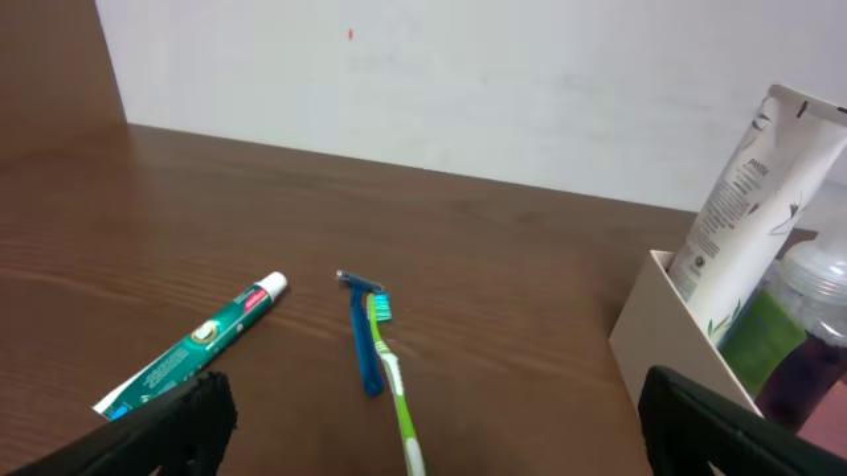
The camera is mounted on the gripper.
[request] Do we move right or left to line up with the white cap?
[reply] left
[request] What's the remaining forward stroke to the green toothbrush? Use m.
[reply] 0.228
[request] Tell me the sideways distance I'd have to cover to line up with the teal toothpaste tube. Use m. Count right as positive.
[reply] -0.161
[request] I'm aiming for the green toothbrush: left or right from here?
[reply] left
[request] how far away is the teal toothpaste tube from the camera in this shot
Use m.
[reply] 0.275
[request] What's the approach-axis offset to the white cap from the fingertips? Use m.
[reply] 0.224
